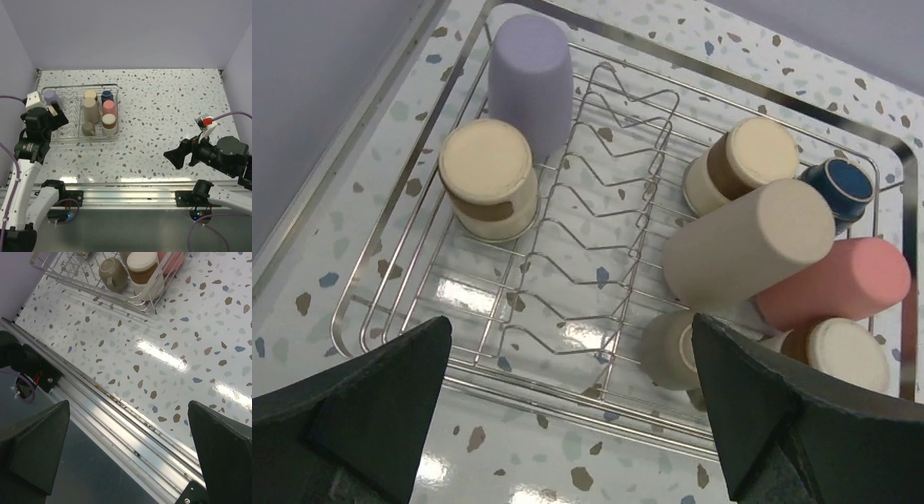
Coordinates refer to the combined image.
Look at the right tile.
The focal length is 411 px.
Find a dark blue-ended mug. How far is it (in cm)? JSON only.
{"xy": [840, 189], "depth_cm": 33.9}
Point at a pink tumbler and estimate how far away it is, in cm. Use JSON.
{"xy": [836, 283], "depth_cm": 31.3}
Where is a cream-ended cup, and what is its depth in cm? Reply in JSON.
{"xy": [488, 173], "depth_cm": 28.1}
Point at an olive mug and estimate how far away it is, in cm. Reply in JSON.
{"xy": [672, 352], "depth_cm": 30.7}
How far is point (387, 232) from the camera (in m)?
0.37
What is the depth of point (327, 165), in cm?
38.6
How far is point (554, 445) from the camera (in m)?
0.35
